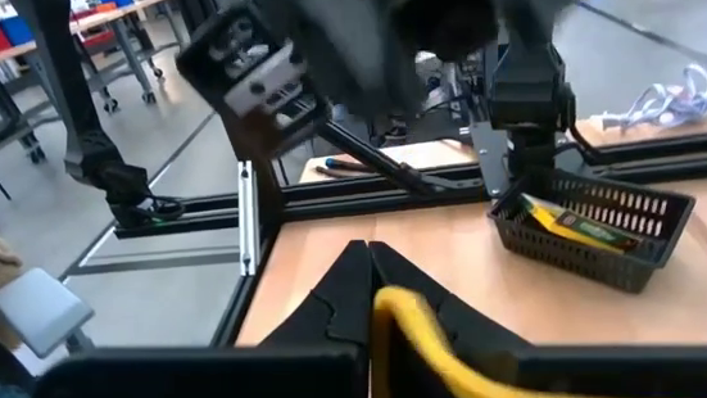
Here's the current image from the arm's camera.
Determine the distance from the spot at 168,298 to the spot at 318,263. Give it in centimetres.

158cm.

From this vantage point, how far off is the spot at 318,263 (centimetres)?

53cm.

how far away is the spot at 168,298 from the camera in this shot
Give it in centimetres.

184cm.

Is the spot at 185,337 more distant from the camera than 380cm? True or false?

False.

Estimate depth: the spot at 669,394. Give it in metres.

0.04m.

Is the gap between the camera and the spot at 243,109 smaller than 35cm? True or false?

True.

